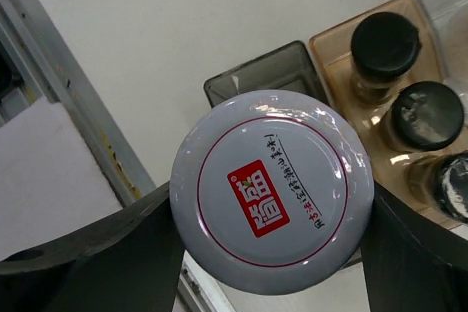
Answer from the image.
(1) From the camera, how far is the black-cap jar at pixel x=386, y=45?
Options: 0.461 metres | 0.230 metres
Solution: 0.230 metres
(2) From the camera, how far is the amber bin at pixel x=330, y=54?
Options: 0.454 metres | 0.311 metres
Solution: 0.311 metres
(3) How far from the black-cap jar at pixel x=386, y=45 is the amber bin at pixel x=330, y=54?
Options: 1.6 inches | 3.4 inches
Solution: 3.4 inches
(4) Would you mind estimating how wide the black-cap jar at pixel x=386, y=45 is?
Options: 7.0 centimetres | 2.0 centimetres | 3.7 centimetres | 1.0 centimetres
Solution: 3.7 centimetres
